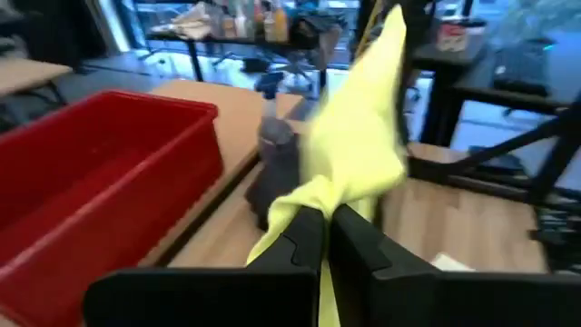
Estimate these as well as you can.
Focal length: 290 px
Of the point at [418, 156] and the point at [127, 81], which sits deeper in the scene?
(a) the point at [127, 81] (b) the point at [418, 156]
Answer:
(a)
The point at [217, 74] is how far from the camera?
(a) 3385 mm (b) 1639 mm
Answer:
(a)
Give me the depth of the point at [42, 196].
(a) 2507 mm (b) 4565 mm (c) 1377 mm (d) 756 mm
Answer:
(d)
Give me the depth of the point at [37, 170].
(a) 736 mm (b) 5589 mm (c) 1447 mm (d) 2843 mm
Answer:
(a)
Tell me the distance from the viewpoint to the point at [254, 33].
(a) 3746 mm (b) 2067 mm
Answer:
(b)
